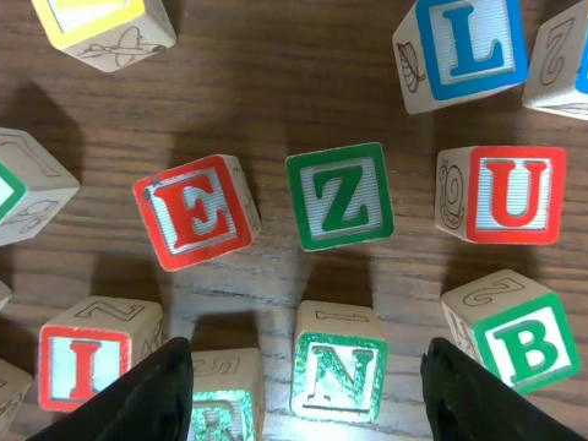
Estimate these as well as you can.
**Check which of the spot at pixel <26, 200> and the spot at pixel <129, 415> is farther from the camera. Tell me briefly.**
The spot at pixel <26, 200>, it's more distant.

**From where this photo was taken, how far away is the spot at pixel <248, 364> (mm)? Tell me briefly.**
The spot at pixel <248, 364> sits about 147 millimeters away.

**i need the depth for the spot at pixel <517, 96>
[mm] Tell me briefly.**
The spot at pixel <517, 96> sits about 145 millimeters away.

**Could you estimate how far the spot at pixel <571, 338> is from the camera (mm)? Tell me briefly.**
Approximately 126 millimeters.

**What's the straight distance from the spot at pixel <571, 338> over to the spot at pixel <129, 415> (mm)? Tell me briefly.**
132 millimeters or so.

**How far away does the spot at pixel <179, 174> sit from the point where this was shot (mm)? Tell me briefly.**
About 121 millimeters.

